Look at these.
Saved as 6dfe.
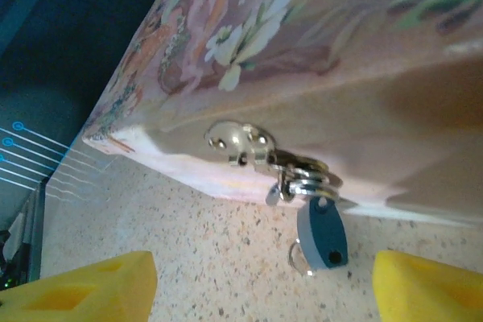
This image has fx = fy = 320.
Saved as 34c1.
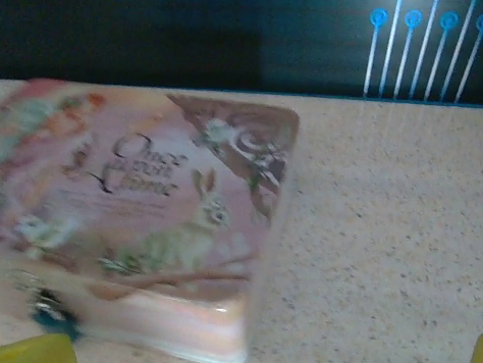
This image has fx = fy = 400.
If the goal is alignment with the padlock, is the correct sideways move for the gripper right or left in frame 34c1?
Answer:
left
